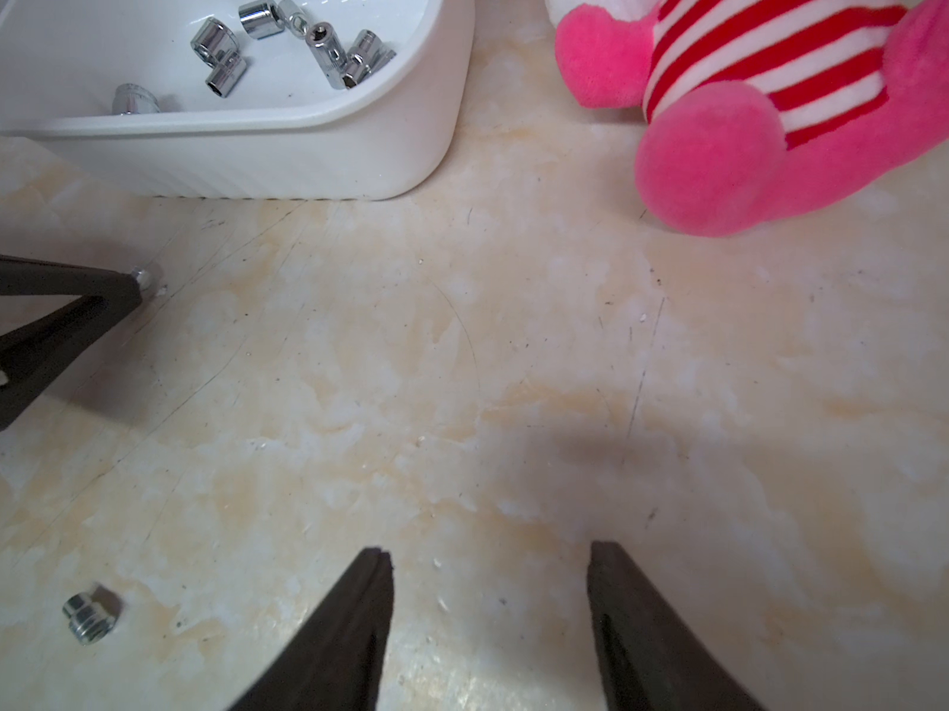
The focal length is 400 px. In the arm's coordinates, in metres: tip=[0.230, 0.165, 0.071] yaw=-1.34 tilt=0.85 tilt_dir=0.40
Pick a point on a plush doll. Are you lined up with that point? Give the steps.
Plush doll: pixel (774, 122)
Going straight down, the gripper lands at: (515, 554)
Gap right in the image ~ 0.084 m
Gap up in the image ~ 0.111 m
Image right, in the arm's axes = (cos(yaw), sin(yaw)) = (cos(-1.34), sin(-1.34)) = (0.229, -0.973)
Image up, in the arm's axes = (-sin(yaw), cos(yaw)) = (0.973, 0.229)
Move = gap right * image right + gap up * image up = 0.084 * (0.229, -0.973) + 0.111 * (0.973, 0.229) = (0.127, -0.056) m
Target = tip + move = (0.230, 0.165) + (0.127, -0.056) = (0.357, 0.109) m
Distance to move = sqrt(0.127**2 + (-0.056)**2) = 0.139 m
Lined up (within 0.02 m)? 0.139 >= 0.02, so no
